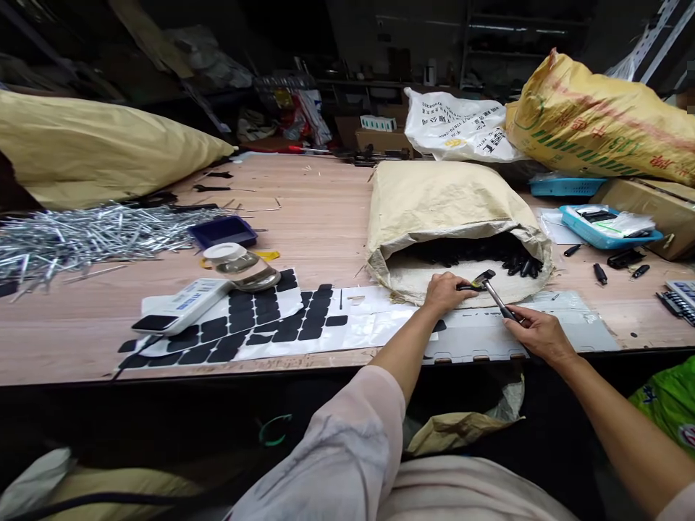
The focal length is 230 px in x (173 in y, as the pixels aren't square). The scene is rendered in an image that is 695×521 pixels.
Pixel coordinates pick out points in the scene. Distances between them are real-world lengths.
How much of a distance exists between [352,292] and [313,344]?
5.56 inches

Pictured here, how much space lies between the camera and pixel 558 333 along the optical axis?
0.863 feet

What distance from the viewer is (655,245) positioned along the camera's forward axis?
36.6 cm

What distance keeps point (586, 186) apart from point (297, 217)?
900mm

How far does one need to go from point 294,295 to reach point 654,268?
2.911 feet

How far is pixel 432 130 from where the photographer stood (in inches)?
35.42

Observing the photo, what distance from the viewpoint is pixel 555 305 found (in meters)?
0.360

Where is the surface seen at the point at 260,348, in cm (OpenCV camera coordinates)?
(-13.3, 20.0, 49.0)

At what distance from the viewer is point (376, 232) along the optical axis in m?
0.555

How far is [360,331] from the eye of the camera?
18.06 inches

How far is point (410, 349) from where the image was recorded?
0.318 m

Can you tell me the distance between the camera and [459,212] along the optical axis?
20.86 inches

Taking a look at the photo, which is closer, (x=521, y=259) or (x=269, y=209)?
(x=521, y=259)

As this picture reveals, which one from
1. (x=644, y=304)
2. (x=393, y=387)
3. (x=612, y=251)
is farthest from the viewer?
(x=612, y=251)

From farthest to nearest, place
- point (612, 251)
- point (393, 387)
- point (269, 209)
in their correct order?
point (269, 209), point (612, 251), point (393, 387)

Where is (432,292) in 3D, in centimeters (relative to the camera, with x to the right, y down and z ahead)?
(15.1, 8.1, 41.3)

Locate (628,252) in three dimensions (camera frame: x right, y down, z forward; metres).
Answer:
(0.724, -0.031, 0.388)

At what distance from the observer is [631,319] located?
0.288m

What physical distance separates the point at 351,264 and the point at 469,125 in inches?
33.92

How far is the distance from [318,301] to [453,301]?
0.280 m

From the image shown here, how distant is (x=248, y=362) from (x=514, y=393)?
0.468 meters
